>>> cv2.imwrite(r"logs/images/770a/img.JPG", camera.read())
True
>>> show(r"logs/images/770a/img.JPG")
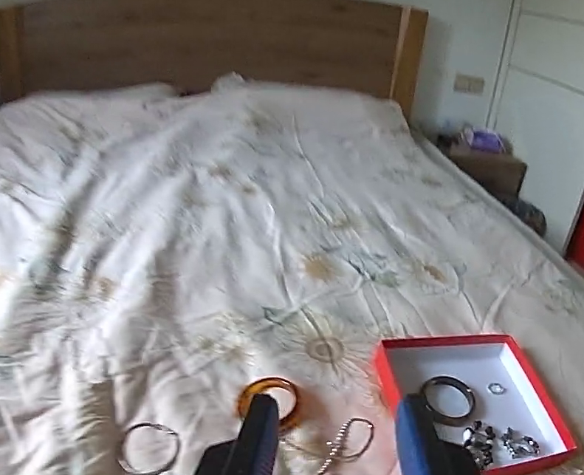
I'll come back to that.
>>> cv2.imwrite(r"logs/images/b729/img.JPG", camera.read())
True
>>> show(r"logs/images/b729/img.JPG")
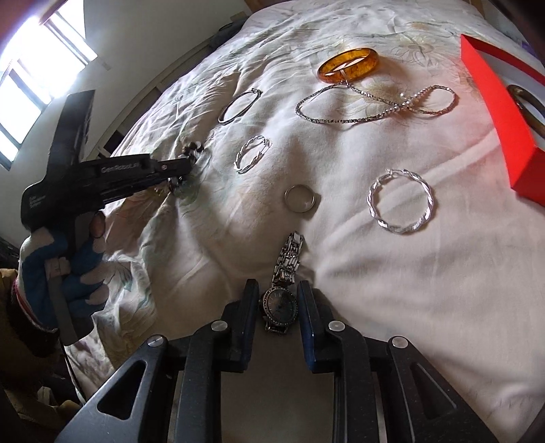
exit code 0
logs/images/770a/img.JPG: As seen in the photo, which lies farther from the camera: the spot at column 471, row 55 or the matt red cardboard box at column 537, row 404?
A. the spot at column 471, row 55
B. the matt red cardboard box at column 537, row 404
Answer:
A.
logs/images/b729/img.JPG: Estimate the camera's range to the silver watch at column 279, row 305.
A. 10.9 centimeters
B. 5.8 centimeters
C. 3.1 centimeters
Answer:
A.
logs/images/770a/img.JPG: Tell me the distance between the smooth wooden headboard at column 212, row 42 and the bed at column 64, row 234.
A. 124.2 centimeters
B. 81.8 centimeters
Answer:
A.
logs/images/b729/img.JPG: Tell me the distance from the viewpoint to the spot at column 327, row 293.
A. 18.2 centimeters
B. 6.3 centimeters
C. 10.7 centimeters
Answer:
C.
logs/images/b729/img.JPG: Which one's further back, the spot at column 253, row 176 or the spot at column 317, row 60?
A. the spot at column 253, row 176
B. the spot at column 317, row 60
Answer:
B.
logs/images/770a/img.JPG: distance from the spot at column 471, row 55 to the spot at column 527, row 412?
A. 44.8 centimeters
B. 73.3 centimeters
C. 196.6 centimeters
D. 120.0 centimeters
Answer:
C.
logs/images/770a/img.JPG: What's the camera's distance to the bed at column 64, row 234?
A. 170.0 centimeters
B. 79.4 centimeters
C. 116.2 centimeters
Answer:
B.
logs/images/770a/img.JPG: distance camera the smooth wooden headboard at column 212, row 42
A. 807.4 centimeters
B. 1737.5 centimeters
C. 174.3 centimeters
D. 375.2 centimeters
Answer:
C.
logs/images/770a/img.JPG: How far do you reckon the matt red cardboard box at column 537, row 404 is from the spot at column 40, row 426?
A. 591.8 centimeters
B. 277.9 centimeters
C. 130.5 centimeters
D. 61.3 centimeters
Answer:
D.
